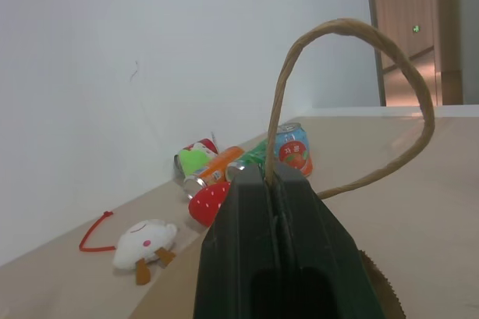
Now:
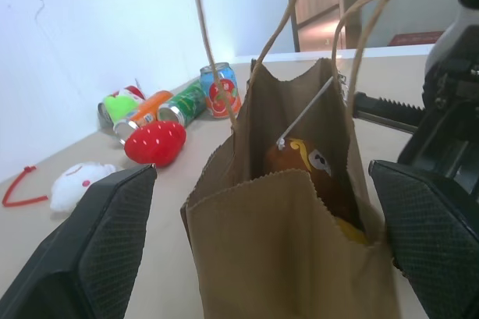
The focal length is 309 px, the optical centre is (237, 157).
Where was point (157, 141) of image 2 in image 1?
[219, 205]
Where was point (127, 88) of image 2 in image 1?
[201, 141]
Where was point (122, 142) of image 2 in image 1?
[190, 198]
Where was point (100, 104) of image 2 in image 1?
[176, 156]
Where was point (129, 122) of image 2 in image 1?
[197, 179]
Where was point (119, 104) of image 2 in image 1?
[192, 158]
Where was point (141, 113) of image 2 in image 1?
[210, 170]
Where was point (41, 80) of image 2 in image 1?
[127, 133]
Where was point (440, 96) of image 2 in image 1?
out of view
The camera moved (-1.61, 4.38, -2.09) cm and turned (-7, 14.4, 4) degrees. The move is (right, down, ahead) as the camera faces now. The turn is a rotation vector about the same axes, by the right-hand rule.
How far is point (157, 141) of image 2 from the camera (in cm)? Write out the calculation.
In image 1: (219, 205)
Lens distortion: small
With the camera's turn undone = (219, 205) rotated by (7, -14.4, -4) degrees = (141, 172)
Parallax in y = 172 - 141 = 31 px
Pixels from centre = 172 - 157 = 15 px
Depth = (focal length * move down - pixels from centre * move ahead) / parallax = (309 * 4.38 - 15 * (-2.09)) / 31 = (1353.42 - (-31.35)) / 31 = 1384.77 / 31 = 44.7 cm
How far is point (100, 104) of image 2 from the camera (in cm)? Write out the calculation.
In image 1: (176, 156)
Lens distortion: small
With the camera's turn undone = (176, 156) rotated by (7, -14.4, -4) degrees = (87, 124)
Parallax in y = 124 - 104 = 20 px
Pixels from centre = 124 - 157 = -33 px
Depth = (focal length * move down - pixels from centre * move ahead) / parallax = (309 * 4.38 - (-33) * (-2.09)) / 20 = (1353.42 - 68.97) / 20 = 1284.45 / 20 = 64.2 cm
